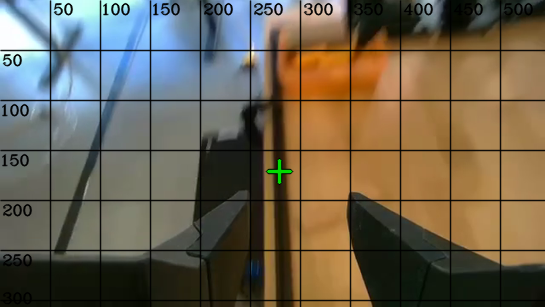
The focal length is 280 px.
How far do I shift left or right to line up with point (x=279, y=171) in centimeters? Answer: Left: 0.4 centimetres
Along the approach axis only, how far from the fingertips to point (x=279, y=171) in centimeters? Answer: About 32.0 centimetres
